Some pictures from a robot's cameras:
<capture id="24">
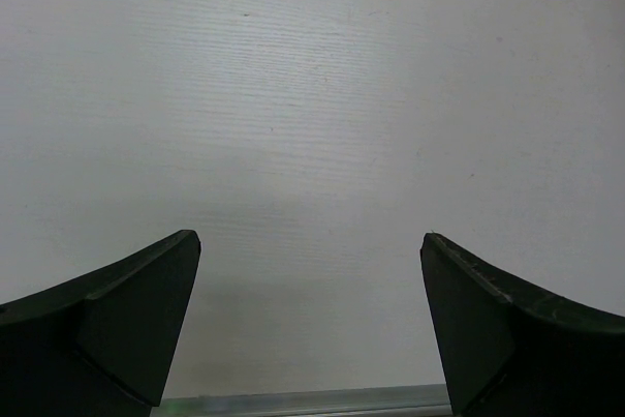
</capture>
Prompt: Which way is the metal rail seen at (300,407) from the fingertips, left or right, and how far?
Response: Best guess: 13 mm left.

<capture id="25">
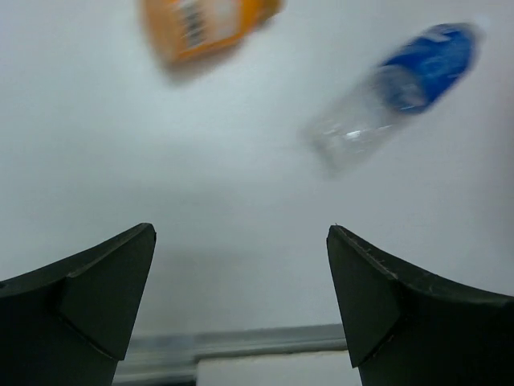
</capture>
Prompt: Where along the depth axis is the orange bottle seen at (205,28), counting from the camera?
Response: The depth is 239 mm.

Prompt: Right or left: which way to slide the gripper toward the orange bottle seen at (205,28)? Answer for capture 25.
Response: Left, I think.

